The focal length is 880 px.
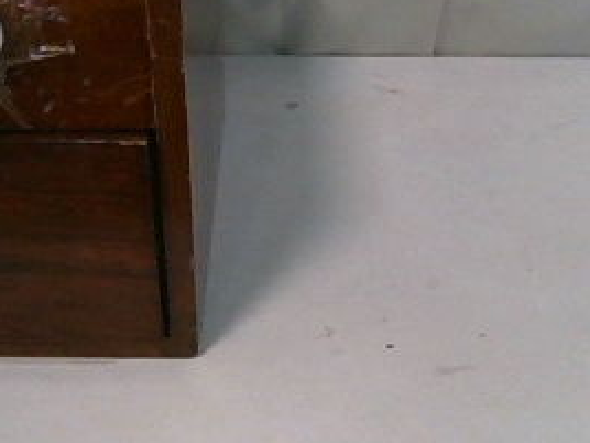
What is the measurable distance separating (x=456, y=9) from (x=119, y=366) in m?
0.401

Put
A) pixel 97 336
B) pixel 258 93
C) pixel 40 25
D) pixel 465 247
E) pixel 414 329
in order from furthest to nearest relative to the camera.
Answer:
pixel 258 93 → pixel 465 247 → pixel 414 329 → pixel 97 336 → pixel 40 25

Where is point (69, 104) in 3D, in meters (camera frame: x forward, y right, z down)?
(0.324, -0.085, -0.044)

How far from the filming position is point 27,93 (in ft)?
1.053

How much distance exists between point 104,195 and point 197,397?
100 millimetres

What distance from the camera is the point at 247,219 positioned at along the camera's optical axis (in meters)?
0.502

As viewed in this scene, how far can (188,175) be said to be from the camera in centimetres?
34.3

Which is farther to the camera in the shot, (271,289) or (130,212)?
(271,289)

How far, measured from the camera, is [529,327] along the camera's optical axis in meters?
0.430

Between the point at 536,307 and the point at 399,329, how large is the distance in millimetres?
73

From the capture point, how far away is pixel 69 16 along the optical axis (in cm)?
30.5

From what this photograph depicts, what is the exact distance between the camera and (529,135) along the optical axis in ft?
1.930

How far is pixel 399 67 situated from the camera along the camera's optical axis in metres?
0.672

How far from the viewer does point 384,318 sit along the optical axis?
0.431 metres

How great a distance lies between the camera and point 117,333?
386mm

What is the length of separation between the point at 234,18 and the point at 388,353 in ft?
1.124

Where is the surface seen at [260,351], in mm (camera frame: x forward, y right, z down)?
(408, -16, 60)

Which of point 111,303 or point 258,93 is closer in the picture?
point 111,303

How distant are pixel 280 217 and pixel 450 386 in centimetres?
15.4

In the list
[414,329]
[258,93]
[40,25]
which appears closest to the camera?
[40,25]

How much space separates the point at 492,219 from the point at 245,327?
16.9 cm

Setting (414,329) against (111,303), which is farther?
(414,329)

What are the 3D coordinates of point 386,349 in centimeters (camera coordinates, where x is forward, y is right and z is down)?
(41.2, 4.2, 5.9)
